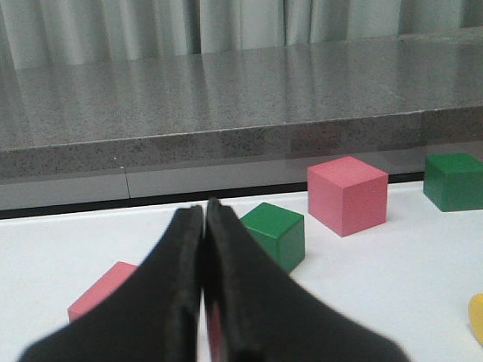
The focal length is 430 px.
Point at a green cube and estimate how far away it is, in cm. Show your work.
Pixel: (275, 226)
Edges: (259, 205), (304, 255)
Apparent span = √((304 - 259)² + (255 - 205)²) = 67 px
True span ≈ 6.4 cm
Depth = focal length × true span / apparent span = 430 × 6.4 / 67 = 41.1 cm
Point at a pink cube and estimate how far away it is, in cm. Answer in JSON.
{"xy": [347, 188], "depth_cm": 44.4}
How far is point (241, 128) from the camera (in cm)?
52.9
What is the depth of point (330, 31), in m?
1.104
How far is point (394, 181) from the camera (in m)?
0.565
